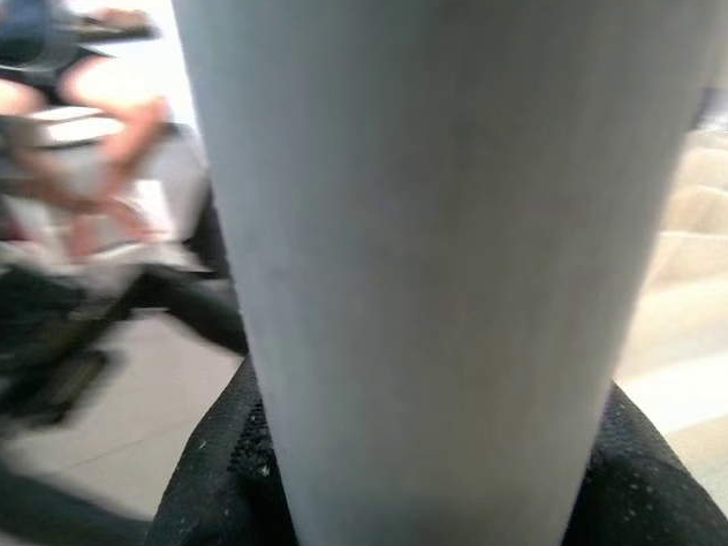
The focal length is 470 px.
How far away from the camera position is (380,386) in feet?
0.192

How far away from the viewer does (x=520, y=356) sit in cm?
5.6

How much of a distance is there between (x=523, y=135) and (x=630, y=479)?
0.048 metres

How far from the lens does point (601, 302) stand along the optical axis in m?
0.055

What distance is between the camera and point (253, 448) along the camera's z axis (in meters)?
0.062

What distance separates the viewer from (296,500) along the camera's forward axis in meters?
0.062

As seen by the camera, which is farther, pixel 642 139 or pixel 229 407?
pixel 229 407

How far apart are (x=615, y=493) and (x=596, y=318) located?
0.024m

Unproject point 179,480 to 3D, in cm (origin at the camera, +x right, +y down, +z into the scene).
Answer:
(-2.3, 2.6, 5.9)

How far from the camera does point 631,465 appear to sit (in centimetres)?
6.3

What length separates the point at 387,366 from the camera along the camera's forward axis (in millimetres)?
57

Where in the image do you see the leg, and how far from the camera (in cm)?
[446,263], 5.0 cm

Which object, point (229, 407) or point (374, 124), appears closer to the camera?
point (374, 124)

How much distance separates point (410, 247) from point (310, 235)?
11 millimetres

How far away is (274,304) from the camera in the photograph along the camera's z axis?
60mm

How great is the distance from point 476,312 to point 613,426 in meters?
0.032

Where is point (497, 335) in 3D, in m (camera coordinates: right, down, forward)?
(0.015, 0.007, 0.054)
